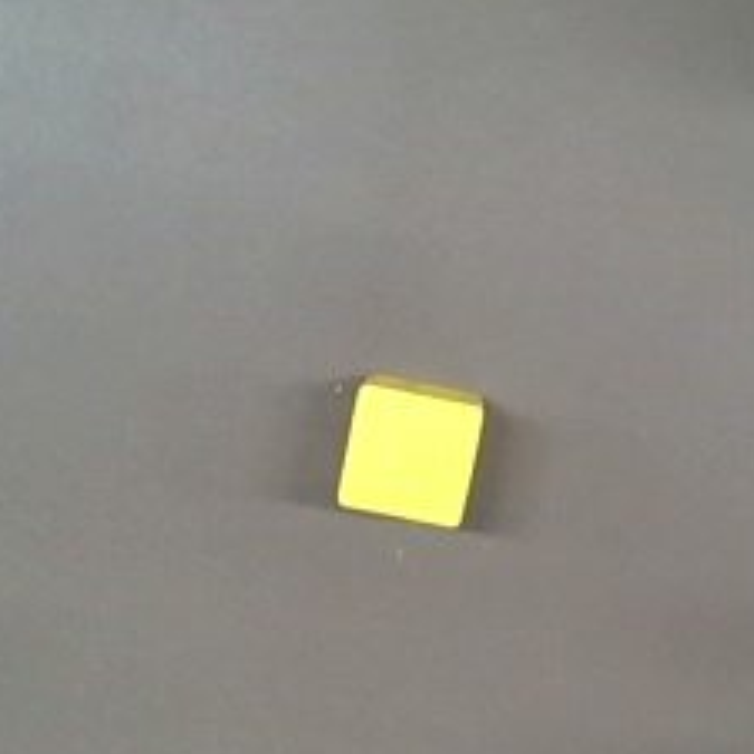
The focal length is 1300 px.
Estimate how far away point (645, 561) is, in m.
0.57
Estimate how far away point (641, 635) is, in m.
0.57
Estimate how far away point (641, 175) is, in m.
0.54
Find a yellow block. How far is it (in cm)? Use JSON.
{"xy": [417, 433], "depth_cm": 50.7}
